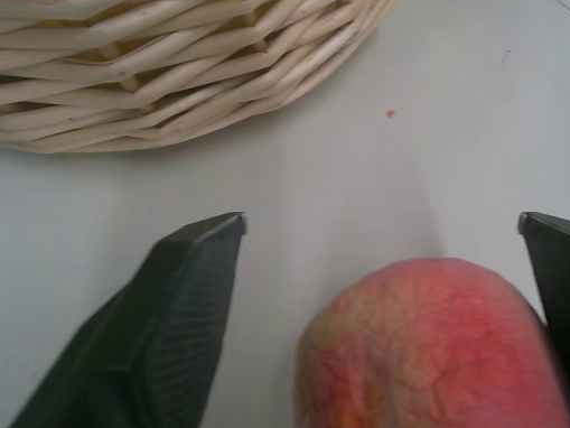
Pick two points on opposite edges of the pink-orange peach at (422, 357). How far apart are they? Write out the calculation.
Actual size ~ 4.5 cm
Edges: (297, 357), (552, 357)
Size in pixels = 552 - 297 = 255 px
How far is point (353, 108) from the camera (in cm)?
16.7
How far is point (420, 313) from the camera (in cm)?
7.6
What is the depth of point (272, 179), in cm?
14.9
